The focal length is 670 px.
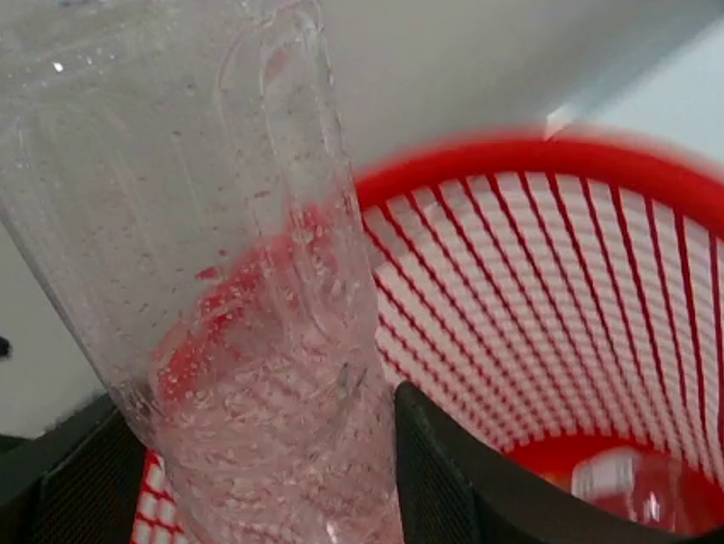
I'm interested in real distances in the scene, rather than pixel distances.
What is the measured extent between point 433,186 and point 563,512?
197mm

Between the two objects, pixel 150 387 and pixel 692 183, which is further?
pixel 692 183

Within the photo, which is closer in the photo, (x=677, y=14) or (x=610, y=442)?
(x=610, y=442)

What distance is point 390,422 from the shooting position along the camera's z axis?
0.142 m

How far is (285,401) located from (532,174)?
0.525ft

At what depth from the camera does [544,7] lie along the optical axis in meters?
0.555

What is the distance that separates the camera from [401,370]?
1.119 feet

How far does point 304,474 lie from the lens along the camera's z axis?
0.131 meters

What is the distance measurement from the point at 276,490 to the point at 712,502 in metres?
0.260

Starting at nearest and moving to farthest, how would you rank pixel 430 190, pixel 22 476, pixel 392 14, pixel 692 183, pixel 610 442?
pixel 22 476 → pixel 692 183 → pixel 430 190 → pixel 610 442 → pixel 392 14

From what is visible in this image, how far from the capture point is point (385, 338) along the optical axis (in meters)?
0.327

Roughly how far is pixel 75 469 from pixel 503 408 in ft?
0.974

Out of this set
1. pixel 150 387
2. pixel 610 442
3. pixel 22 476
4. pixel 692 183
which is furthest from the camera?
pixel 610 442

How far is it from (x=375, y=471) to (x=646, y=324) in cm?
18.3

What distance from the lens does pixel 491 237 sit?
283mm

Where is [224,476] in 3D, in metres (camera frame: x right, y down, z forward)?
(-0.027, 0.040, 0.126)

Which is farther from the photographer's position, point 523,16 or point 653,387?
point 523,16

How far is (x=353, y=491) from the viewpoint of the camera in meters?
0.137

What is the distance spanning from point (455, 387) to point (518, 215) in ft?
0.381

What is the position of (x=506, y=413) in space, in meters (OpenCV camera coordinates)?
(0.078, 0.077, 0.364)

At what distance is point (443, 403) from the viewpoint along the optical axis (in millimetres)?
357

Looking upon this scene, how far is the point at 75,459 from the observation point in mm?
93

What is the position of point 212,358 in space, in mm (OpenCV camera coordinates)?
(-28, 16, 123)
